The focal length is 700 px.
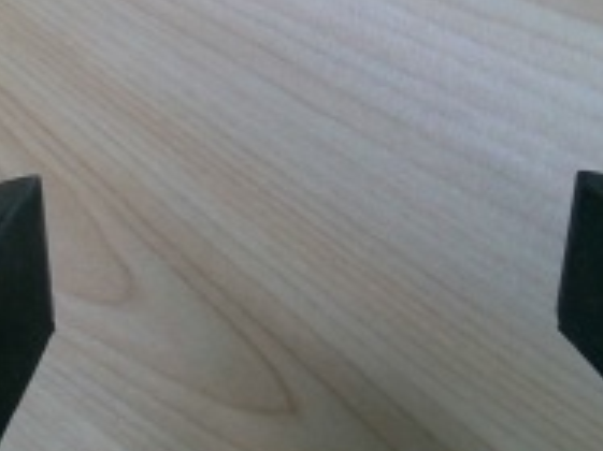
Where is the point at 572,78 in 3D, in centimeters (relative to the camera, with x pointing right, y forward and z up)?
(5.8, 15.2, 3.2)

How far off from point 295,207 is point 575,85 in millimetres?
65

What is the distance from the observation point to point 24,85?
0.510 feet

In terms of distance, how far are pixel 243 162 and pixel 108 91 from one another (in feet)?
0.12

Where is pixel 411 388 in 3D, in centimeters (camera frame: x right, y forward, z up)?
(2.1, 13.8, -3.1)

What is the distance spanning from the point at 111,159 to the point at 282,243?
42mm

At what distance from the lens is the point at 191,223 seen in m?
0.15

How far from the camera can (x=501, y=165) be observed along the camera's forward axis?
0.15 metres

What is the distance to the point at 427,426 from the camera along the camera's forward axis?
13.6 cm

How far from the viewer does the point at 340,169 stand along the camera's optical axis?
14.9cm

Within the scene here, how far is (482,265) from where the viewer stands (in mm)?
143

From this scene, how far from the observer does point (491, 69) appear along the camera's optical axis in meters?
0.15

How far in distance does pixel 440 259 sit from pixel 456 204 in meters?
0.01

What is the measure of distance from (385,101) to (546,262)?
4.6 cm

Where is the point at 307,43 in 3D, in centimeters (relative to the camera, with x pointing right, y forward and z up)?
(0.1, 15.6, 4.1)

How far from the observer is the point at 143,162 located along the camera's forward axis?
15.0 cm

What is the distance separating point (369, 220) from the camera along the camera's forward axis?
146 mm

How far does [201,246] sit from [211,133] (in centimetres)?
2.5
